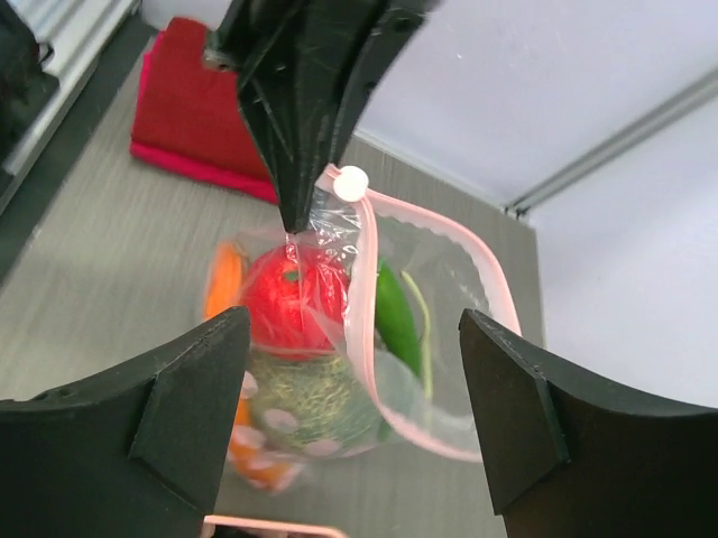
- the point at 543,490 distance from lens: 3 in
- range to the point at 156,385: 3 in
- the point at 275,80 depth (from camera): 9 in
